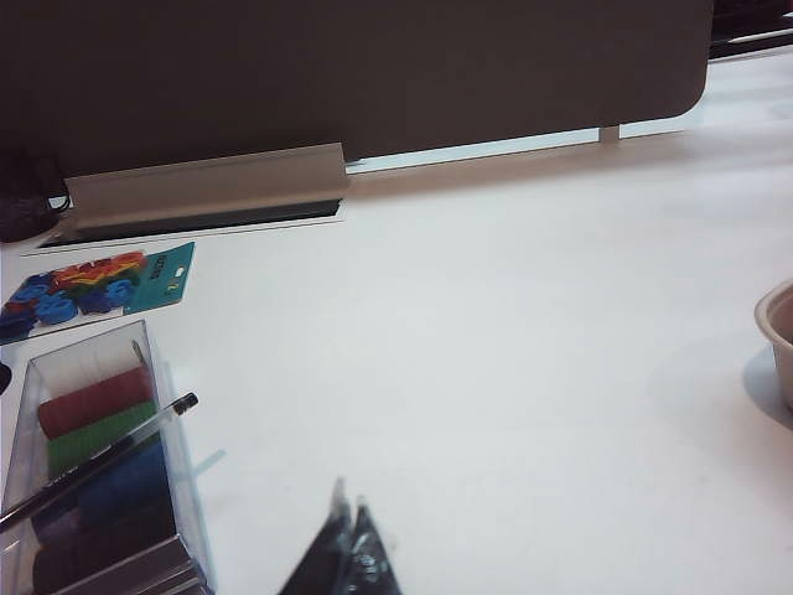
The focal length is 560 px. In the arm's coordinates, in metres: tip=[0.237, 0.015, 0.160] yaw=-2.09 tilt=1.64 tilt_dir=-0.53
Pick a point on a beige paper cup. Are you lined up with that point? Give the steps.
Beige paper cup: at (775, 309)
Going straight down, the gripper lands: below the picture
Offset right in the picture ~ 0.180 m
Offset up in the picture ~ 0.187 m
Picture right, in the arm's axes = (cos(yaw), sin(yaw)) = (cos(-2.09), sin(-2.09)) = (-0.496, -0.868)
Picture up, in the arm's axes = (-sin(yaw), cos(yaw)) = (0.868, -0.496)
Move = offset right * picture right + offset up * picture up = 0.180 * (-0.496, -0.868) + 0.187 * (0.868, -0.496) = (0.073, -0.249) m
Goal = tip + move = (0.237, 0.015) + (0.073, -0.249) = (0.310, -0.234) m
Distance to move = sqrt(0.073**2 + (-0.249)**2) = 0.259 m
Lined up (within 0.02 m)? 0.259 >= 0.02, so no
